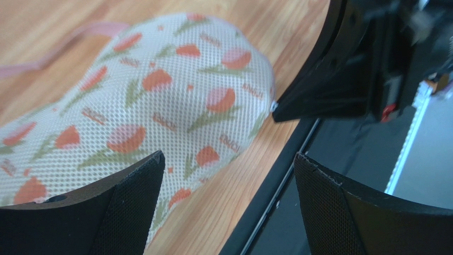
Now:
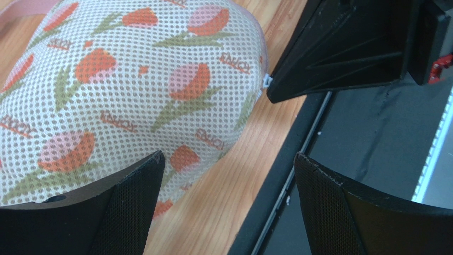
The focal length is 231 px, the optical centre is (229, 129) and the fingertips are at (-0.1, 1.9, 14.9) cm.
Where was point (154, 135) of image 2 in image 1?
[188, 135]
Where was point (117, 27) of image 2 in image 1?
[172, 55]
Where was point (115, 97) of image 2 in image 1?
[166, 104]
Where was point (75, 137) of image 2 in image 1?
[133, 129]
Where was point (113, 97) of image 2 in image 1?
[165, 103]
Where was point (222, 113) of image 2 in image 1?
[241, 125]
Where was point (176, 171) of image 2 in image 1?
[199, 166]
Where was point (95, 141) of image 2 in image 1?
[145, 134]
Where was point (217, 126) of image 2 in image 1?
[236, 133]
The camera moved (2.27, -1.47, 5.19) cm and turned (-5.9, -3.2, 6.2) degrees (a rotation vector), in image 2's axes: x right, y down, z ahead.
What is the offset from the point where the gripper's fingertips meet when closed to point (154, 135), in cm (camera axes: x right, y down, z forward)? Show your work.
Same point in image 1: (188, 135)
Lens distortion: small
With the camera's turn undone = (188, 135) rotated by (5.9, 3.2, -6.2) degrees = (201, 115)
Shift in x = 201 - 154 = 47 px
Pixels from centre = 201 - 229 = -28 px
Depth = (focal length * move right - pixels from centre * move ahead) / shift = (231 * 2.27 - (-28) * 5.19) / 47 = (524.37 - (-145.32)) / 47 = 669.69 / 47 = 14.2 cm
Right of the camera = (x - centre x) * depth / focal length = (154 - 229) * 14.2 / 231 = -4.6 cm
Down from the camera = (y - centre y) * depth / focal length = (135 - 129) * 14.2 / 231 = 0.4 cm
From the fingertips = (right, down, depth) - fingertips = (-4.6, 0.4, 14.2) - (-0.1, 1.9, 14.9) = (-4.5, -1.5, -0.7) cm
If I closed now, would that point be between the fingertips? maybe
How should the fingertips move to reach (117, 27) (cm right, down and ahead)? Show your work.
Same point in image 1: (172, 55)
Lens distortion: small
With the camera's turn undone = (172, 55) rotated by (5.9, 3.2, -6.2) degrees = (175, 35)
Shift in x = 175 - 117 = 58 px
Pixels from centre = 175 - 229 = -54 px
Depth = (focal length * move right - pixels from centre * move ahead) / shift = (231 * 2.27 - (-54) * 5.19) / 58 = (524.37 - (-280.26)) / 58 = 804.63 / 58 = 13.9 cm
Right of the camera ≈ -6.9 cm
Down from the camera ≈ -6.2 cm
From the fingertips = (right, down, depth) - fingertips = (-6.9, -6.2, 13.9) - (-0.1, 1.9, 14.9) = (-6.8, -8.1, -1.0) cm
If I closed now, would that point be between the fingertips? no
